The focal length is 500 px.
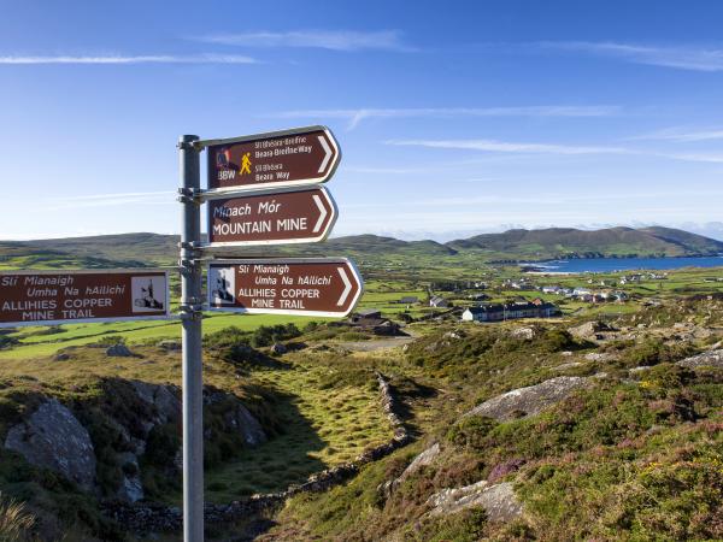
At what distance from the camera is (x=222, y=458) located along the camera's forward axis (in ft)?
77.9

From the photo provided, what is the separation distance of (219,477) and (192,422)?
62.4 feet

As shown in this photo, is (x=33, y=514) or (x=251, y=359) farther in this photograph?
(x=251, y=359)

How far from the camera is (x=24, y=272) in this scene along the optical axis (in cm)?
457

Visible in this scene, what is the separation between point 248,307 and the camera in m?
4.84

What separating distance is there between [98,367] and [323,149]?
3081 centimetres

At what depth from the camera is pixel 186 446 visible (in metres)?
4.50

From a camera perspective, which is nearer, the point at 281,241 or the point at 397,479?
the point at 281,241

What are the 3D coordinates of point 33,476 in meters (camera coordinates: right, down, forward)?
(-9.09, 5.69, 13.84)

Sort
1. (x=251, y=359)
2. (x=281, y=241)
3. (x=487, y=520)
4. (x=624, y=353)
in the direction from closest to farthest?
(x=281, y=241) < (x=487, y=520) < (x=624, y=353) < (x=251, y=359)

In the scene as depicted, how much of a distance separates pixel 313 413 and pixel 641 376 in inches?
875

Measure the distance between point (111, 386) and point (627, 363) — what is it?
884 inches

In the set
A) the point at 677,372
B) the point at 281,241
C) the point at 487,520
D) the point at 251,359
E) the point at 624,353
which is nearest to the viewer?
the point at 281,241

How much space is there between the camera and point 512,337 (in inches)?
1799

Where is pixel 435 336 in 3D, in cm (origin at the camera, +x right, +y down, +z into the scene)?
(830, 735, 5600)

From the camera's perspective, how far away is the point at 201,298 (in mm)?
4672

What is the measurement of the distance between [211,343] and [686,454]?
209 ft

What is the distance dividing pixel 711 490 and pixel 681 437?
3287 millimetres

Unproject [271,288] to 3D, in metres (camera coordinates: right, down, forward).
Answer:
(-0.86, 0.17, 4.80)

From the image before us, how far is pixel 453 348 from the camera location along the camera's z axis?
4944cm

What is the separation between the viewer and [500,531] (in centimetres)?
870

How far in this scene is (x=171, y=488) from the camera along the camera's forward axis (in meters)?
19.7

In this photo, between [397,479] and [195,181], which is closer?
[195,181]
